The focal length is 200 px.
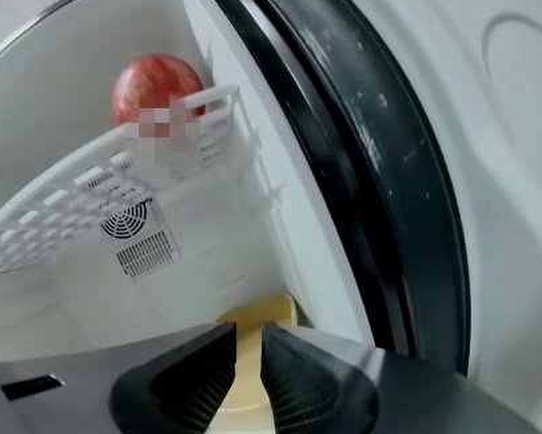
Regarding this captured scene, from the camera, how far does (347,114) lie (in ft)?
0.217

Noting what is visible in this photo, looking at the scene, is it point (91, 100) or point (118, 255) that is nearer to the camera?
point (91, 100)

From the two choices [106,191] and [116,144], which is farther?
[106,191]

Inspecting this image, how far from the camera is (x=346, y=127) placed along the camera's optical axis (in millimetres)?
73

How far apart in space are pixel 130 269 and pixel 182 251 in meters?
0.089

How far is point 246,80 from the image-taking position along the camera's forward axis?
0.351 ft

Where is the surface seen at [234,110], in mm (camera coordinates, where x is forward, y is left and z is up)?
(137, 26, 79)

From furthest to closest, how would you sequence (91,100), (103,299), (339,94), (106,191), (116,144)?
(103,299) > (91,100) > (106,191) > (116,144) > (339,94)

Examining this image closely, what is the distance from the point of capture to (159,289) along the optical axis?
26.9 centimetres

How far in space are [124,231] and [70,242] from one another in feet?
0.347

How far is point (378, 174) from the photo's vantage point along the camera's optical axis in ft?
0.218

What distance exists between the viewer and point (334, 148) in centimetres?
8.5

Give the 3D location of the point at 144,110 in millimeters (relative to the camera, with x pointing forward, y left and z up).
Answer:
(112, 84, 74)

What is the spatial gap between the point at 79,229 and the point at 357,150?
12.79 inches

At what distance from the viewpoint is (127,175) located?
153 millimetres

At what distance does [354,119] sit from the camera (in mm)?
64

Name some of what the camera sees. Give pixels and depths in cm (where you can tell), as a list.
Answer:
- container (252, 371)
- red round fruit (158, 91): 11.2 cm

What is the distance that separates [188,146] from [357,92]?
150 millimetres
